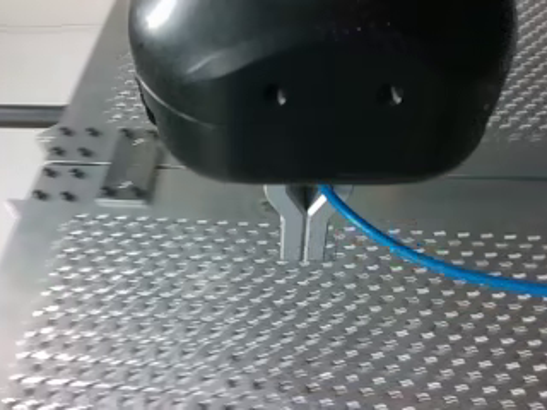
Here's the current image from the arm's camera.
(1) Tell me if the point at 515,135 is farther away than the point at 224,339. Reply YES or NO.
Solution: YES.
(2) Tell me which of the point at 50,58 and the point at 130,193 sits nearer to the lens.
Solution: point at 130,193
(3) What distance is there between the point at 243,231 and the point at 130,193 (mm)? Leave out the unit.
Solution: 122
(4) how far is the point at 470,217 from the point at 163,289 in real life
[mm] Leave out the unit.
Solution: 285
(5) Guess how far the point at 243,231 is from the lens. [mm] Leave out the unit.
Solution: 485
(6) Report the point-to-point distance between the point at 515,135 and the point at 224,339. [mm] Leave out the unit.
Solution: 358
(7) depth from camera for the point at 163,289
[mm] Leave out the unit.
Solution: 451
